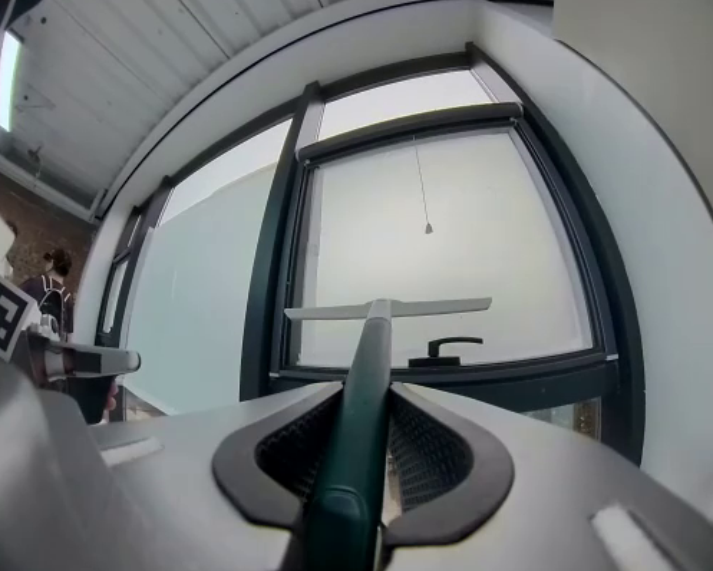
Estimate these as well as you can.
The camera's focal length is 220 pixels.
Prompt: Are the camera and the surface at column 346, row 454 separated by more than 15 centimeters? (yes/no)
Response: no

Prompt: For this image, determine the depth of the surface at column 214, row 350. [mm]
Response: 746 millimeters

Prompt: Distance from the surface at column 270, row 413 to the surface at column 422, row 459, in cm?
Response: 5.7 centimeters

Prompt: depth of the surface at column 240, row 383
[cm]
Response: 52.5 centimeters

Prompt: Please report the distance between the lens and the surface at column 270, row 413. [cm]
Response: 6.2 centimeters

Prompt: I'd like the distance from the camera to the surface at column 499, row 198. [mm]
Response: 531 millimeters

